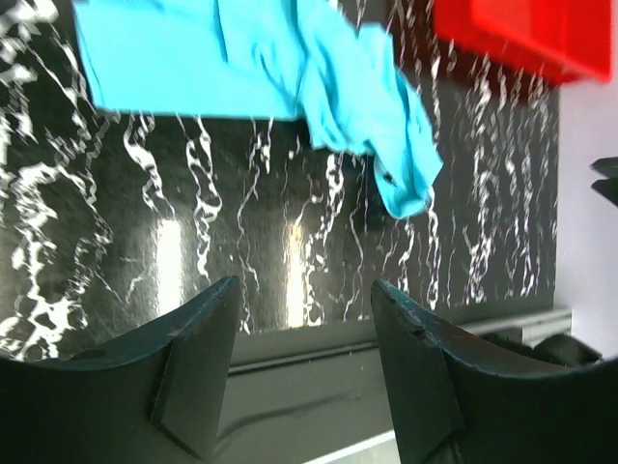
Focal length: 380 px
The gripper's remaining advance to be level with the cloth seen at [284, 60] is 12.1 inches.
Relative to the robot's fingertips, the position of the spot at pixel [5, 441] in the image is lower.
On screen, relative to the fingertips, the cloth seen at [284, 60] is higher.
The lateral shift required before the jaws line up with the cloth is 1.1 inches to the left.
